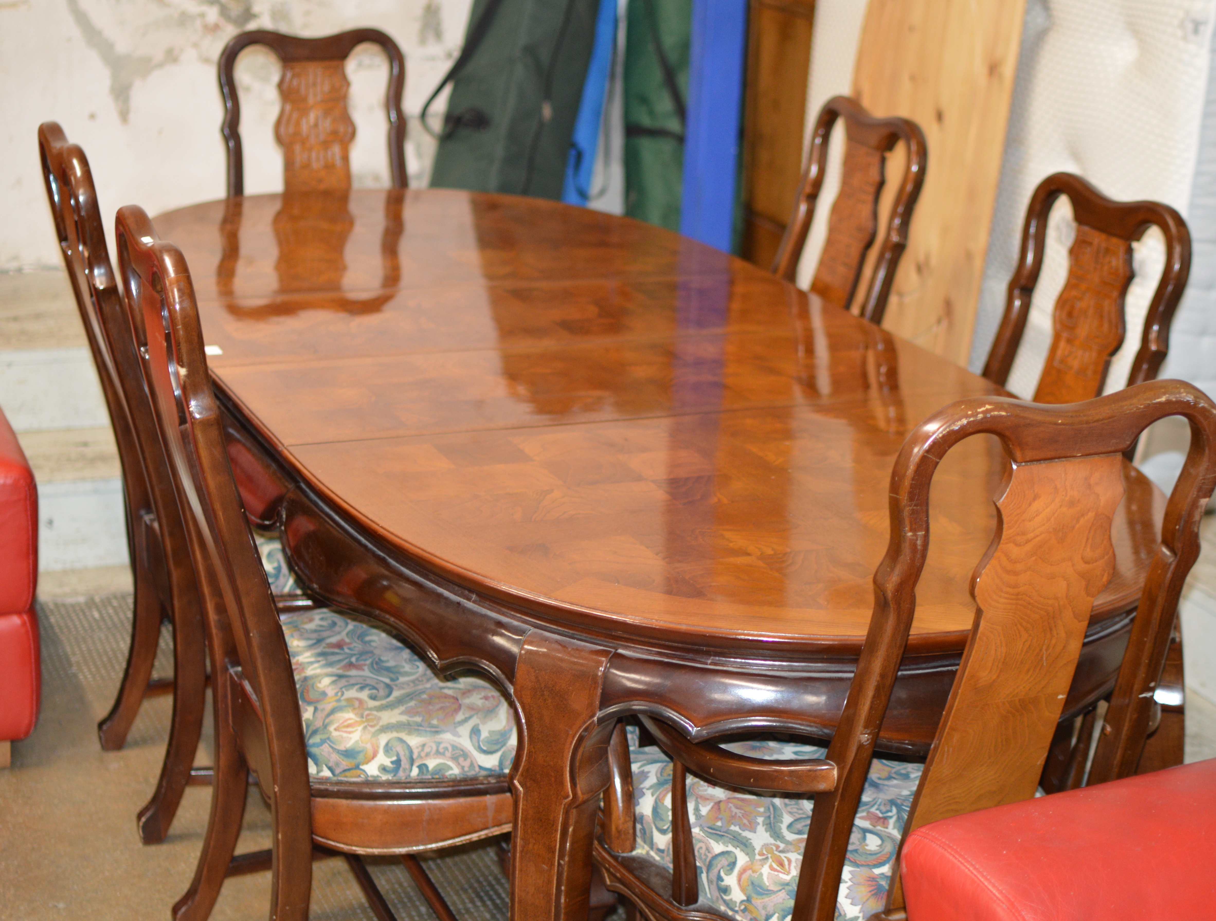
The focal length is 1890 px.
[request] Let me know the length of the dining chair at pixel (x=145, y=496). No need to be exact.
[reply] 1.1m
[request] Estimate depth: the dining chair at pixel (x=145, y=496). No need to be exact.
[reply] 3.2m
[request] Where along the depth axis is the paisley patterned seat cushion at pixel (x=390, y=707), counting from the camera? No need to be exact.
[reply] 2.6m
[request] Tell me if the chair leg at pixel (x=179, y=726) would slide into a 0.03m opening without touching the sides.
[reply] Nope
